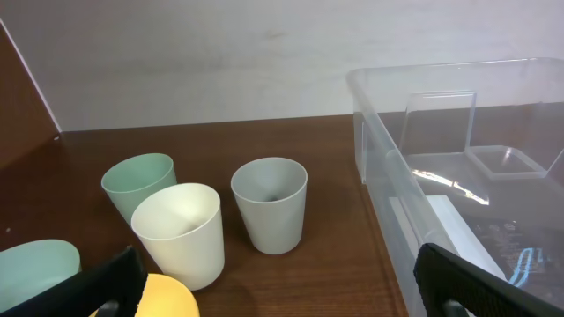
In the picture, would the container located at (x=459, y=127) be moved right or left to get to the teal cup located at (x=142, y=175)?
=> left
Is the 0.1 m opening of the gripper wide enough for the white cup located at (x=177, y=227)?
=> yep
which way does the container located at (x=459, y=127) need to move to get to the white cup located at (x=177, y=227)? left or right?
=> left
